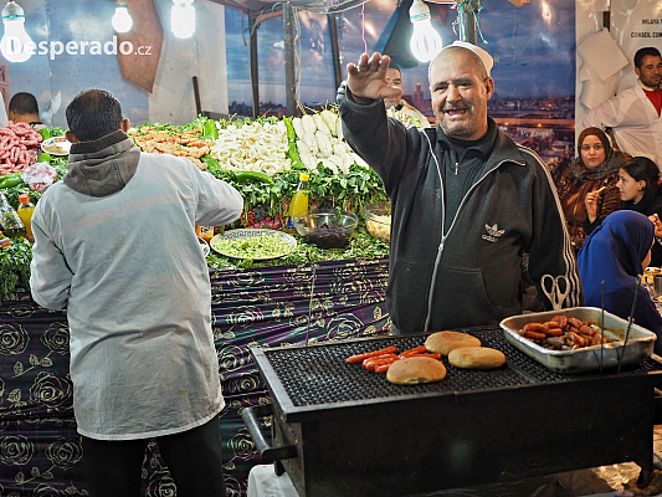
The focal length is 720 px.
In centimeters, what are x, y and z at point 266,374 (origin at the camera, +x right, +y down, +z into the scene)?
(-17, 33, 189)

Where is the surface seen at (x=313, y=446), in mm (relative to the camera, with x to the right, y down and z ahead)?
(-41, 462, 1676)

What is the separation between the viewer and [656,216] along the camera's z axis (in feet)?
18.0

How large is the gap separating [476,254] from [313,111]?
13.3 feet

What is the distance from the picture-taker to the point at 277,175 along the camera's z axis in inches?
190

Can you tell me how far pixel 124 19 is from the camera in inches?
224

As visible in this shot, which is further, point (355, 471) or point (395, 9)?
point (395, 9)

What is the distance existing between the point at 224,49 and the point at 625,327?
553 centimetres

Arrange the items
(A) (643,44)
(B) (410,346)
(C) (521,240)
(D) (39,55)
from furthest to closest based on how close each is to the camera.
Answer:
1. (A) (643,44)
2. (D) (39,55)
3. (C) (521,240)
4. (B) (410,346)

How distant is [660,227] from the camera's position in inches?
212

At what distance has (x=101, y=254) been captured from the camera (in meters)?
2.64

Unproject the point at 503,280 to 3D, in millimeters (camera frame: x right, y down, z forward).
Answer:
(607, 111, 2545)

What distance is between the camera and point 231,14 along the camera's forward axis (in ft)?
22.2

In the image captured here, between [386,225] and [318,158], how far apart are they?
917 mm

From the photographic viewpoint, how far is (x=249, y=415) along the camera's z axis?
2005mm

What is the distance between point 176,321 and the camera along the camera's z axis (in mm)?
2716

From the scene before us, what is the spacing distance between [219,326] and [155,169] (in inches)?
58.6

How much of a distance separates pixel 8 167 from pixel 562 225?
3.75m

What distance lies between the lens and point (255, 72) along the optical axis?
6884 millimetres

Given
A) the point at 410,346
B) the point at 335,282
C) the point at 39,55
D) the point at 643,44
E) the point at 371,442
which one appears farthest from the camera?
the point at 643,44

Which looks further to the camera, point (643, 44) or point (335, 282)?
point (643, 44)

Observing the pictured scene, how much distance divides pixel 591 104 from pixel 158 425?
6.03m

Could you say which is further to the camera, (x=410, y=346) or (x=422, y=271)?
(x=422, y=271)
